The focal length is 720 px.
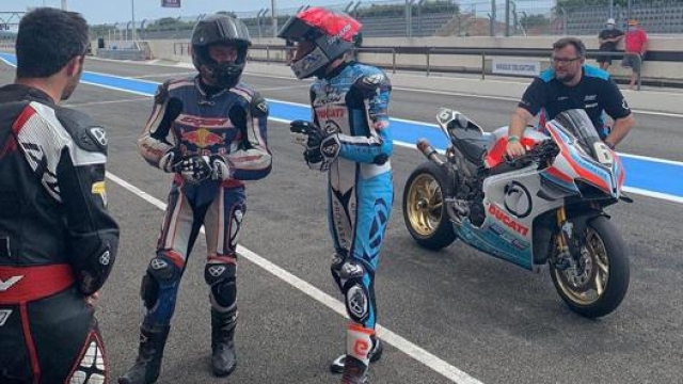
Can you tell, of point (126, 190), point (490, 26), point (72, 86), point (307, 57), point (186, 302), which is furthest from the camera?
point (490, 26)

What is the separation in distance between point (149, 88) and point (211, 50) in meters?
22.2

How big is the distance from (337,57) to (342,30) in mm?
154

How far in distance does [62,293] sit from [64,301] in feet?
0.09

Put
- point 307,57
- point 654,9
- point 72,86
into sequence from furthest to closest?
point 654,9 > point 307,57 > point 72,86

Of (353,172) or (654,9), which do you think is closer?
(353,172)

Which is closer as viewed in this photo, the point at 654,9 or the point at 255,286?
the point at 255,286

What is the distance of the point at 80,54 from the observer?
100 inches

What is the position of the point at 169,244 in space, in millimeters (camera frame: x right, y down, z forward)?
(-976, 299, 4094)

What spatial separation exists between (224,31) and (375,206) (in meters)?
1.29

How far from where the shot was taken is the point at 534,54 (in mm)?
18578

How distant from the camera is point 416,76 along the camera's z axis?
2361cm

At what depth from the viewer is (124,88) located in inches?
1005

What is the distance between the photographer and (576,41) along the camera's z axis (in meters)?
5.64

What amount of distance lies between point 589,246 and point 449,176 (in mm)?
1637

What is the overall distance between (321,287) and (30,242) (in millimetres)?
3496

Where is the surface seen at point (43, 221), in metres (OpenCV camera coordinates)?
(-0.99, 0.10, 2.40)

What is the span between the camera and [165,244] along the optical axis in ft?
13.4

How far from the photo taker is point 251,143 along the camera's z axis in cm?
416

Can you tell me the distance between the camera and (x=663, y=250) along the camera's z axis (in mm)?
6445

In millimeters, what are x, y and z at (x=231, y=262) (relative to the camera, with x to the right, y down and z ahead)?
(-650, 417, 4250)

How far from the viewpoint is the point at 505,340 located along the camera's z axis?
4.67 m

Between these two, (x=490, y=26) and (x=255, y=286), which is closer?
(x=255, y=286)
